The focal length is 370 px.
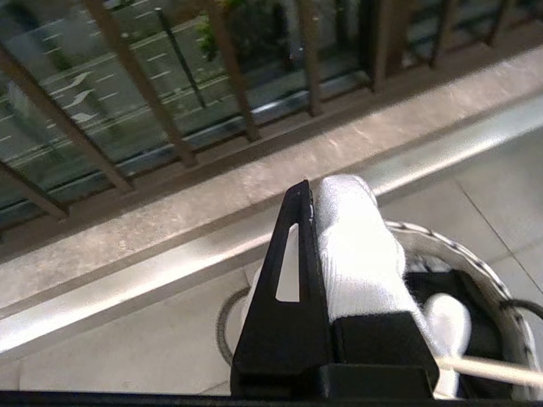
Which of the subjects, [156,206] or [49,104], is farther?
[156,206]

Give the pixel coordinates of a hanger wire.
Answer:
(537, 379)

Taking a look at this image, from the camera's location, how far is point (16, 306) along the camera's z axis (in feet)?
2.29

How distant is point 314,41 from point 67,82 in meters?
0.36

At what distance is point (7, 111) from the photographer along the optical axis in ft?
1.67

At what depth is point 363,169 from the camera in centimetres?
73.2

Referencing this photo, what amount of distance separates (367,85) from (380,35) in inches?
5.05

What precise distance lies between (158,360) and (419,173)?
769 millimetres

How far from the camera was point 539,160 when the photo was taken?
933 millimetres

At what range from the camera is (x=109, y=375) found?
2.827ft

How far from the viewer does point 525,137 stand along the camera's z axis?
36.29 inches

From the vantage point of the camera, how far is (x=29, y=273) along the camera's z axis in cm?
70.7

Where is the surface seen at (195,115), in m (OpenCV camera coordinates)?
(-0.131, -0.155, 0.650)

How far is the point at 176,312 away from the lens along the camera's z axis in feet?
2.98

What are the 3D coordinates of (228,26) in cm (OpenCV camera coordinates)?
(-6.2, -26.0, 54.6)

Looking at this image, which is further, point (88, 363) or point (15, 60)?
point (88, 363)

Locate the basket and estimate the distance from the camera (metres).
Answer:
(497, 289), 0.487 metres

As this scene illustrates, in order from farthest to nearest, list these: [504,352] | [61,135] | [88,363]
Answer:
[88,363], [61,135], [504,352]

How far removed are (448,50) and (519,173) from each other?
1.366 ft
